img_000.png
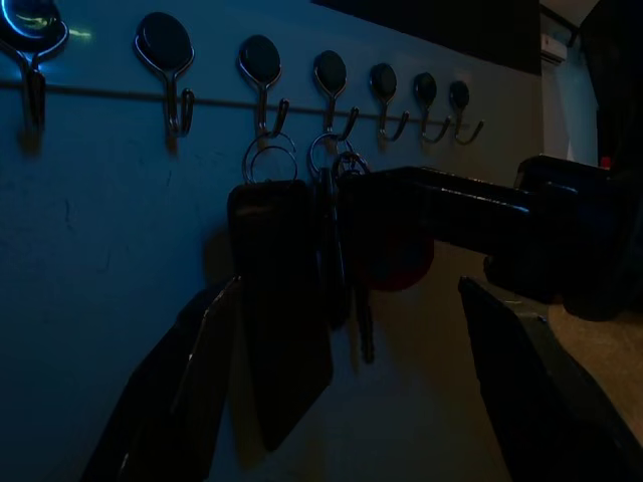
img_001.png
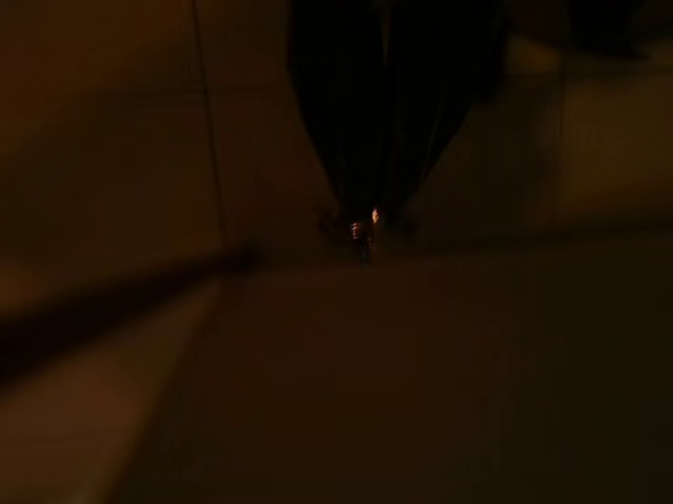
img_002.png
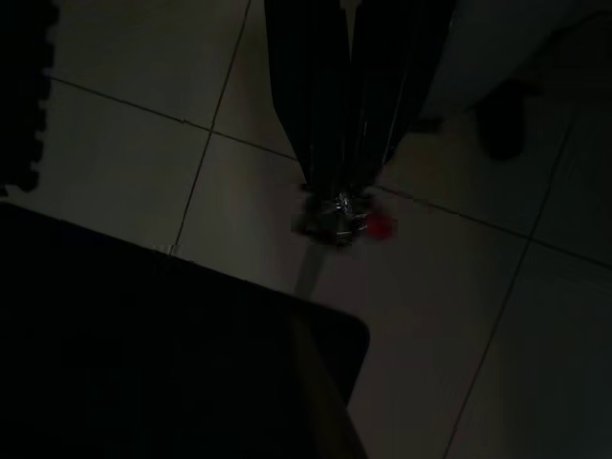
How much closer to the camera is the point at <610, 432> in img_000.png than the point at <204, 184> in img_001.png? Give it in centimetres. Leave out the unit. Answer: 59.2
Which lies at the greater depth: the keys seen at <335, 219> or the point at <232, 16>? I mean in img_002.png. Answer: point at <232, 16>
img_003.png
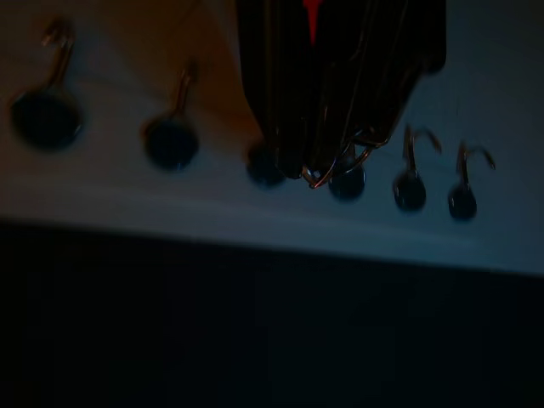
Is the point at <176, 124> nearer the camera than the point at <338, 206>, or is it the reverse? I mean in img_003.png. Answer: point at <176, 124>
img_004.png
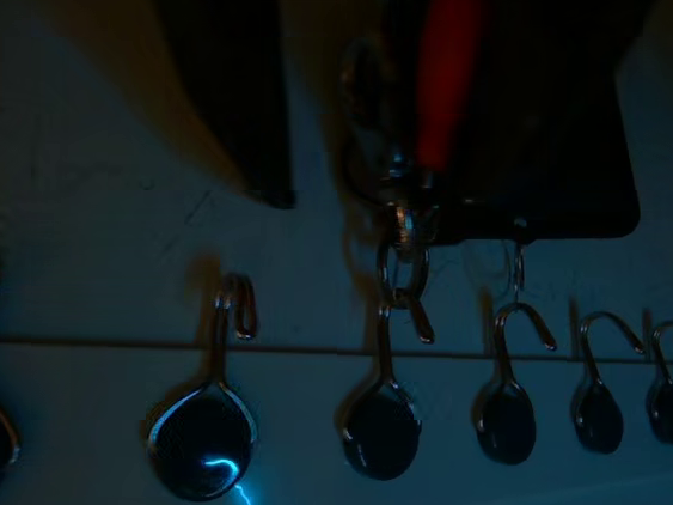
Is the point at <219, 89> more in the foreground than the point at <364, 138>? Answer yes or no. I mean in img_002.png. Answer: No.
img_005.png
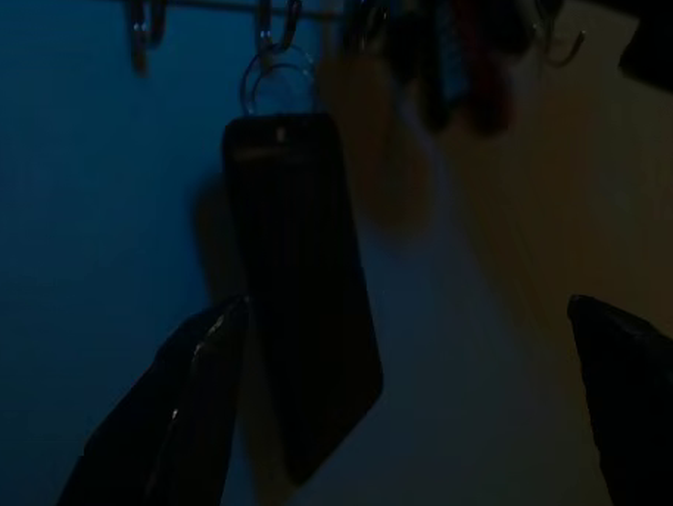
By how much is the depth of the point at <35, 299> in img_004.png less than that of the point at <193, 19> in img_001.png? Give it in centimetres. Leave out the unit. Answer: 51.8
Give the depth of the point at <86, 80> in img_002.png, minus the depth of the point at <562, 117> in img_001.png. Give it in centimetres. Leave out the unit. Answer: -17.5
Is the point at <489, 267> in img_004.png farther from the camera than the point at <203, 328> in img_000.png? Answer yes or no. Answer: Yes.
